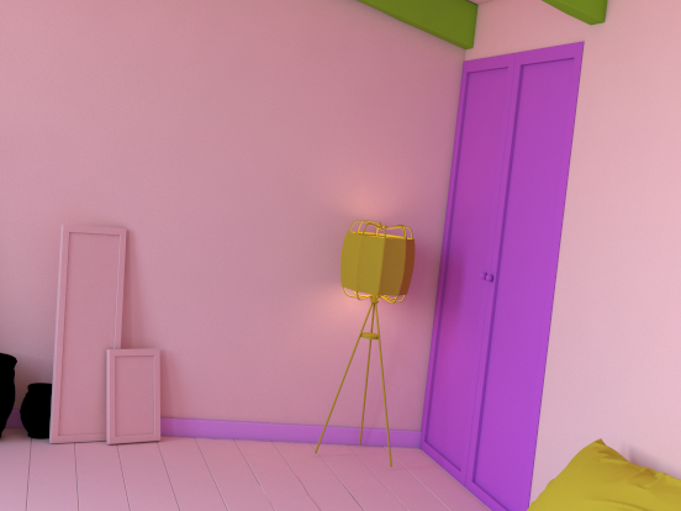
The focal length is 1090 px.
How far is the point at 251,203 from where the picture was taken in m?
6.91

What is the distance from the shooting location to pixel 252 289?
697 cm

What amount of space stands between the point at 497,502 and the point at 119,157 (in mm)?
3011

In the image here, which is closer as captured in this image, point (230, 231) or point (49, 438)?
point (49, 438)

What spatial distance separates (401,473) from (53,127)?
2.97 m

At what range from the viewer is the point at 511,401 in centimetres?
610

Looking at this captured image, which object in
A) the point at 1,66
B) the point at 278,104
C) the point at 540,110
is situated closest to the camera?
the point at 540,110

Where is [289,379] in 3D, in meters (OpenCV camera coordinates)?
(-0.33, 0.80, 7.10)

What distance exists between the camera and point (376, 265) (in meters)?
6.62

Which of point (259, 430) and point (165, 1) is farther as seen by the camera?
point (259, 430)

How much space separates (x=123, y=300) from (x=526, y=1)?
302 cm

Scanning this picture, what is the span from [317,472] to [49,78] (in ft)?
9.33

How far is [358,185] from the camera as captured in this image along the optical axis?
707cm

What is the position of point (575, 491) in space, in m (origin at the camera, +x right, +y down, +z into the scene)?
(0.90, 0.91, 4.31)

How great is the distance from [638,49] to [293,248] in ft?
9.00

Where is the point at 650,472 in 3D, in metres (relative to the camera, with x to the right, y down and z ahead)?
(1.20, 0.84, 4.34)

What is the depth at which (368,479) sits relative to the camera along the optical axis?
650 centimetres

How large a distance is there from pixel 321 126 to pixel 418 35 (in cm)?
88

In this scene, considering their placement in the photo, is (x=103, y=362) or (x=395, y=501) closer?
(x=395, y=501)

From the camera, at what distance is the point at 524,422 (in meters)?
5.92

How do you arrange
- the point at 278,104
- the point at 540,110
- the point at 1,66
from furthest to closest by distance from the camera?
the point at 278,104
the point at 1,66
the point at 540,110

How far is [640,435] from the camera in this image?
478 cm

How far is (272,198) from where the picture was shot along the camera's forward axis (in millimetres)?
6938
